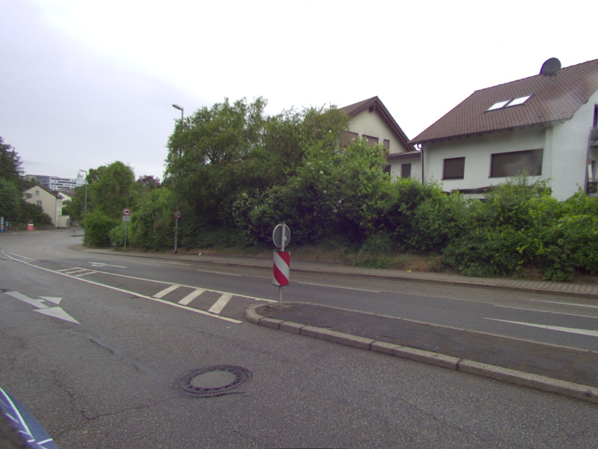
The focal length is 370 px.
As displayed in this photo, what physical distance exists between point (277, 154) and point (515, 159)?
13353 mm

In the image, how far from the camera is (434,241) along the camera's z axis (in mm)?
14931

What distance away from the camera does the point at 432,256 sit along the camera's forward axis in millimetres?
14949

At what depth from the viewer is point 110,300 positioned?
8.91m

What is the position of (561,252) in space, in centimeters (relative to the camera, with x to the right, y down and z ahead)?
(802, 82, 1117)

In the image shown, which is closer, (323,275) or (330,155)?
(323,275)

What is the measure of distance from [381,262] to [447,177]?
1188 centimetres

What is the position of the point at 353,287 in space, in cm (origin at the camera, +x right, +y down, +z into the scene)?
(166, 186, 1125)

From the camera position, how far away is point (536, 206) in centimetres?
1259

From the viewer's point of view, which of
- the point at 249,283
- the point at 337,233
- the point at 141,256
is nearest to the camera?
the point at 249,283

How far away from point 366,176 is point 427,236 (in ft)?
12.6

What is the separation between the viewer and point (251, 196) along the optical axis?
2148cm

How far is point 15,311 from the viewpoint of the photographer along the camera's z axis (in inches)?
304

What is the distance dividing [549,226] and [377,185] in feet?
21.6

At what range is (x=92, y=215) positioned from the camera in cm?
5386

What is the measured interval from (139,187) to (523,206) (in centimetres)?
5742

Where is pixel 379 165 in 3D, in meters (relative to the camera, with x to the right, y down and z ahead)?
(4.11, -2.94, 18.98)

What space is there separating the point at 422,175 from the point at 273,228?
39.8 feet

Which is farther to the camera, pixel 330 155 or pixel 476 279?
pixel 330 155

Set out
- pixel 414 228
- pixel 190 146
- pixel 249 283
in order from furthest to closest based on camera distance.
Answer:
1. pixel 190 146
2. pixel 414 228
3. pixel 249 283

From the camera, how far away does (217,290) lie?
10.6 metres

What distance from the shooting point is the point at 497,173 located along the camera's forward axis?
21.5 meters

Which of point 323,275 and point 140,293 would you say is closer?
point 140,293
